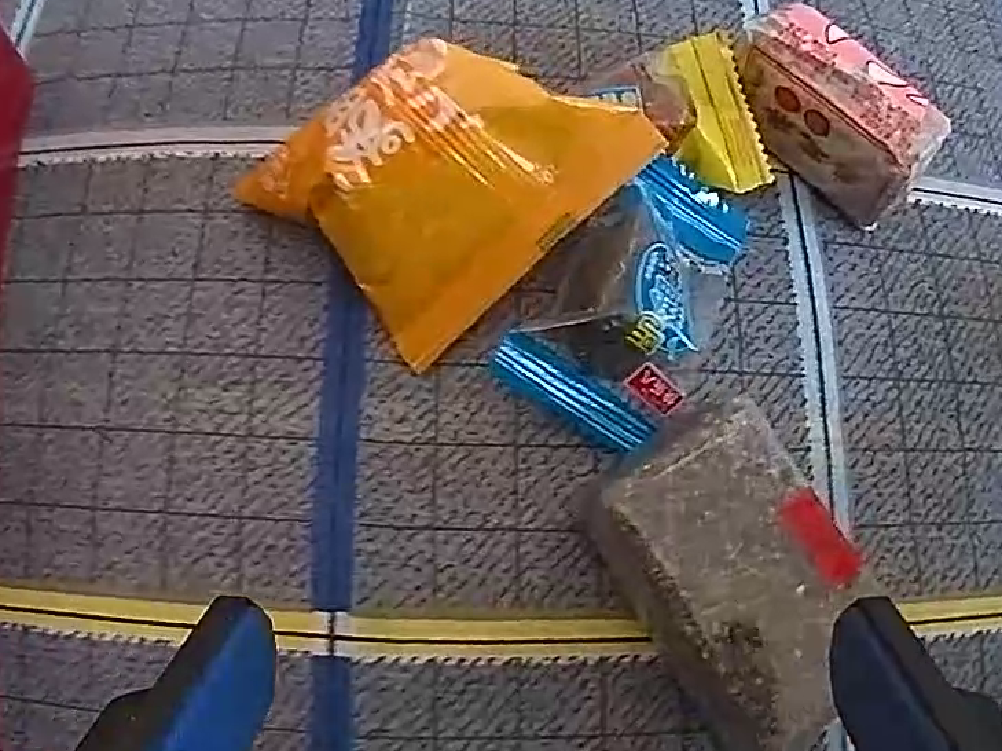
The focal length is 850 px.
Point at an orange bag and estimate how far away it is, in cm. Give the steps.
Pixel: (446, 186)
Edges: (367, 74), (539, 260)
Span in pixels = √((539 - 367)² + (260 - 74)²) = 253 px
True span ≈ 4.9 cm
Depth = focal length × true span / span in pixels = 850 × 4.9 / 253 = 16.5 cm
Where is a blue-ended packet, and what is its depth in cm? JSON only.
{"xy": [631, 317], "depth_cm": 15.9}
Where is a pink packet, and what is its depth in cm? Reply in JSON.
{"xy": [844, 117], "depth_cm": 17.0}
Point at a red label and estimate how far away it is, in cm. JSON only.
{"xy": [821, 538], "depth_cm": 14.5}
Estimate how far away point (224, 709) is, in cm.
9.1
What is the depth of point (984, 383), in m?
0.189
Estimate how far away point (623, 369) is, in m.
0.164
